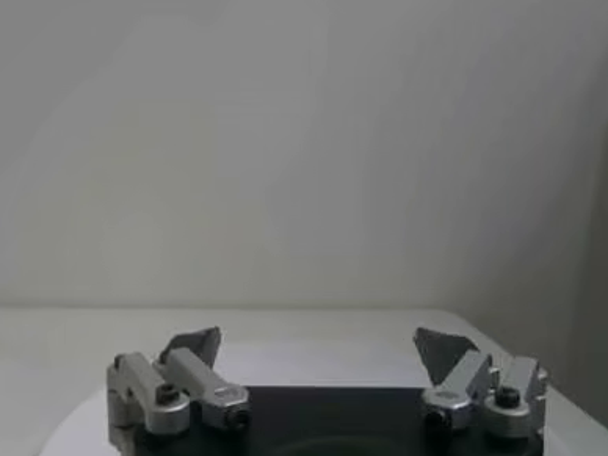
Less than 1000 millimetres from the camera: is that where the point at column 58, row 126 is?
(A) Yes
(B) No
A
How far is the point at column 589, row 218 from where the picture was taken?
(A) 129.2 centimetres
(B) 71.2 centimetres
B
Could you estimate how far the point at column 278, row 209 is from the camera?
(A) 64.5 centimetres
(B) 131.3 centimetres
A
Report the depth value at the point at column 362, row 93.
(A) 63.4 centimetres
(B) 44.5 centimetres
A
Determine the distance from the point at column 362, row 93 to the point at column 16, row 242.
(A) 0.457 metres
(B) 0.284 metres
A
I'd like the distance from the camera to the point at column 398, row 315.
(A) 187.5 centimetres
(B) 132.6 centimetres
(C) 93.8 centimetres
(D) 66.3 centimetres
D
